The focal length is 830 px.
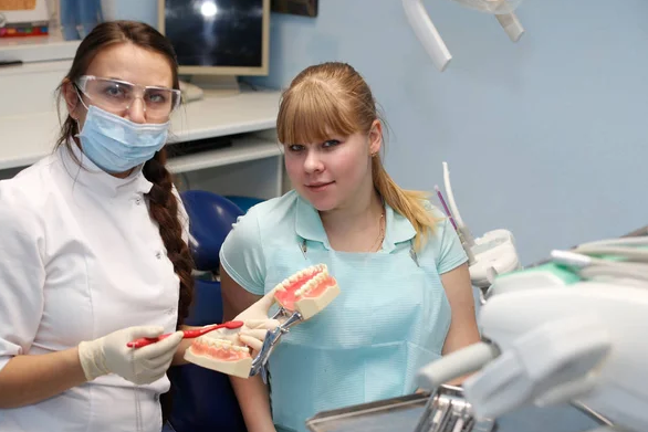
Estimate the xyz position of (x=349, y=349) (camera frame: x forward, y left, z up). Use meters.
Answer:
(1.55, -0.05, -0.25)

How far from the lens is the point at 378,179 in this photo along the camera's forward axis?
1.73 meters

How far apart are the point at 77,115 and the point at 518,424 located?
0.95m

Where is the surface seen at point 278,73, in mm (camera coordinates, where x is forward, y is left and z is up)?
(3282, 182, 565)

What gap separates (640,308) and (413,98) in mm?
2034

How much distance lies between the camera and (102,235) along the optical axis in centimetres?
147

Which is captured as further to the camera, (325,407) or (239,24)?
(239,24)

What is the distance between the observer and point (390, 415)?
1112 mm

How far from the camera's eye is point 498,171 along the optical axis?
2.55 metres

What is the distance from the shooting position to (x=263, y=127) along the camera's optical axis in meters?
2.89

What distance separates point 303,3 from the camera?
3.05 m

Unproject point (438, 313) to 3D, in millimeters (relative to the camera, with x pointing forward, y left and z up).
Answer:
(1611, -223, -189)

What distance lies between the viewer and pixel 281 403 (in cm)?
161

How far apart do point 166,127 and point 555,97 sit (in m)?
1.27

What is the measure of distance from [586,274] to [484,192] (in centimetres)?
176

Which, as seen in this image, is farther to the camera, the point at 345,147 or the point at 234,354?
the point at 345,147

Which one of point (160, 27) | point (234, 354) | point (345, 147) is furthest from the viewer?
point (160, 27)

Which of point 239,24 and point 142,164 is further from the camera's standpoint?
point 239,24

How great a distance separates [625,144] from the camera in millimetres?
2222

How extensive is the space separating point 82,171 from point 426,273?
0.67 metres

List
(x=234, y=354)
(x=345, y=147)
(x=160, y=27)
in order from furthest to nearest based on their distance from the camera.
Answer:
(x=160, y=27) > (x=345, y=147) > (x=234, y=354)

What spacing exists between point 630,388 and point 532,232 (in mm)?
1764

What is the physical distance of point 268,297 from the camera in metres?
1.46
